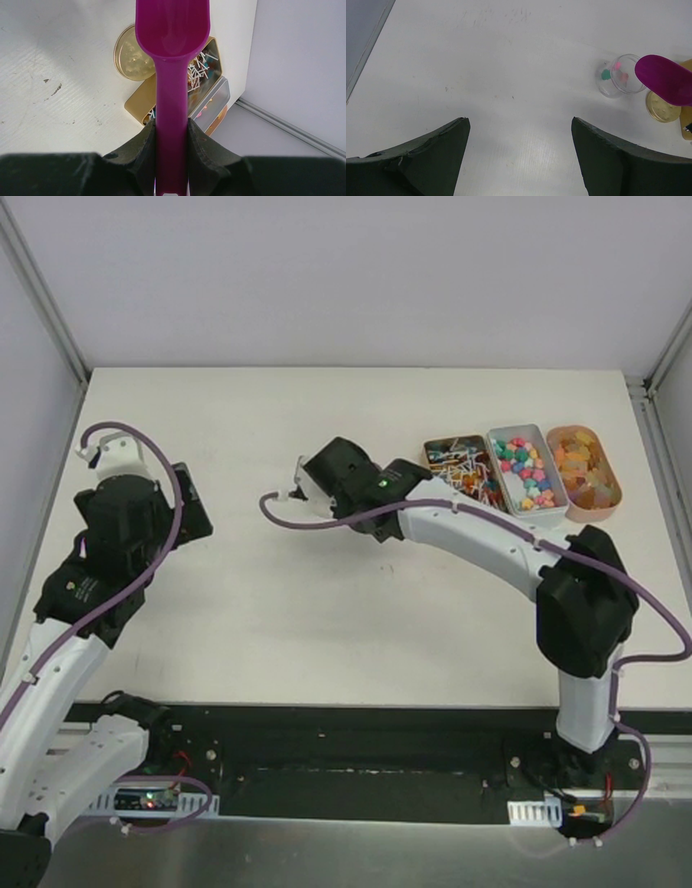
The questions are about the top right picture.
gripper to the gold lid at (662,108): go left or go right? right
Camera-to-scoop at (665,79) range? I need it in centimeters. 29.2
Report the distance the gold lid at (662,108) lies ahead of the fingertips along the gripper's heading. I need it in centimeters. 16.3
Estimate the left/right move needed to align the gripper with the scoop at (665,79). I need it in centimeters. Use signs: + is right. +24.3
